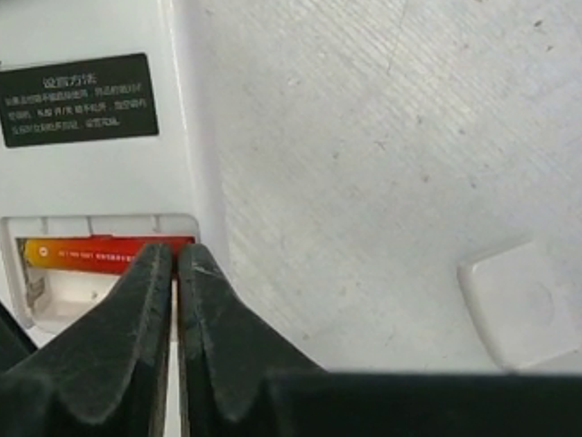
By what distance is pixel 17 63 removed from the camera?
14.1 cm

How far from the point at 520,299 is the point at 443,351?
0.040 metres

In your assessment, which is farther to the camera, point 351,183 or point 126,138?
point 351,183

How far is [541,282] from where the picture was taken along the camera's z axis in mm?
316

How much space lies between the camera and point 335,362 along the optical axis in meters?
0.332

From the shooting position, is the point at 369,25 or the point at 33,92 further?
the point at 369,25

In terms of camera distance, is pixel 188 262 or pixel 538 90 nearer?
pixel 188 262

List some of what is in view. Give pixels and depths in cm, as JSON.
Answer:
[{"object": "small white square cover", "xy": [529, 303], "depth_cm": 31.6}]

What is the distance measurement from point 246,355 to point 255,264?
0.245m

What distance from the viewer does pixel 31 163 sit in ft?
0.491

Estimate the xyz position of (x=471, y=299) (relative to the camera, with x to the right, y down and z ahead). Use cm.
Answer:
(7.6, 3.4, 32.0)

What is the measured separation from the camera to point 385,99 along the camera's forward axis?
0.319 metres

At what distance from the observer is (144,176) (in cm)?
14.6

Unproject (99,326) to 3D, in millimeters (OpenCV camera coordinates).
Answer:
(-26, 15, 94)

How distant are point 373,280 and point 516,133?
88 millimetres

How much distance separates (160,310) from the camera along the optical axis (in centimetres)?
10.9

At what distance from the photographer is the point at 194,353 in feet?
0.292

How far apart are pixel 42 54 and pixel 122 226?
4.1cm
